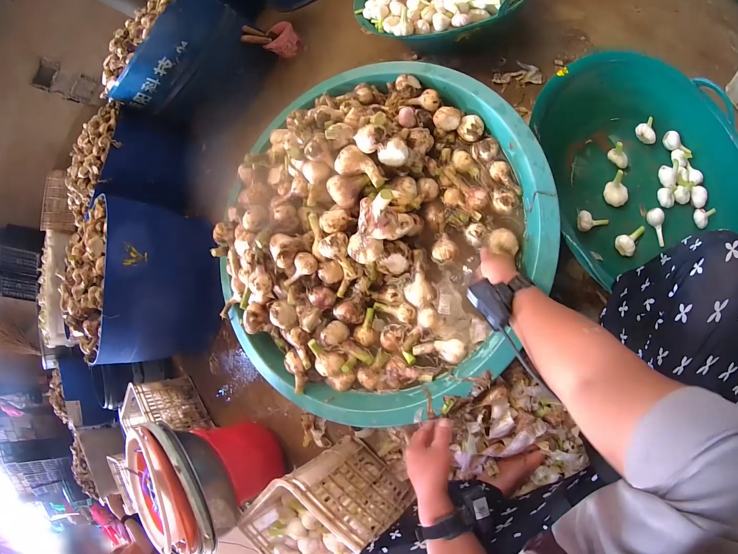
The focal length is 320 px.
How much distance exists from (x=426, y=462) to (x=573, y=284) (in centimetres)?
46.4

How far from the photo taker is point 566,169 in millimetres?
580

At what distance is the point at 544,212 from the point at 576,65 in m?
0.361

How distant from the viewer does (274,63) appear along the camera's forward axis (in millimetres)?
1105

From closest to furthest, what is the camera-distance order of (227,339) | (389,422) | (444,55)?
1. (389,422)
2. (444,55)
3. (227,339)

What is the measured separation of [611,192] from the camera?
1.707ft

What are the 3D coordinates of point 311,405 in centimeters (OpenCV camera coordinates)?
(-11.5, 25.2, 58.7)

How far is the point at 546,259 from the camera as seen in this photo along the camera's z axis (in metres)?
0.432

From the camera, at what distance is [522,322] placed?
352 mm

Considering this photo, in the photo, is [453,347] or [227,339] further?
[227,339]

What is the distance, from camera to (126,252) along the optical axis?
0.728 metres

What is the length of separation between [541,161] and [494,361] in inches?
13.11

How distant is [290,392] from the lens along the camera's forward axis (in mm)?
611

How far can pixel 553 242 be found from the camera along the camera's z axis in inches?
16.79

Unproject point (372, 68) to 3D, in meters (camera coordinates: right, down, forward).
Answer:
(0.002, -0.459, 0.591)

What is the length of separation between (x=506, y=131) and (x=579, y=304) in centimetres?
37.1

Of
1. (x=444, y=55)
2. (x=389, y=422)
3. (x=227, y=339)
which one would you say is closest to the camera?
(x=389, y=422)

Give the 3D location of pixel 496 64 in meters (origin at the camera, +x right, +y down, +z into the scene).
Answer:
(0.347, -0.598, 0.691)

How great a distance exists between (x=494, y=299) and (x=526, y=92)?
2.072 ft

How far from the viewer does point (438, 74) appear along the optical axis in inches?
21.04

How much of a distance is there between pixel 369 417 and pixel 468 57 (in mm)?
956

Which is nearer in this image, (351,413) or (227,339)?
(351,413)
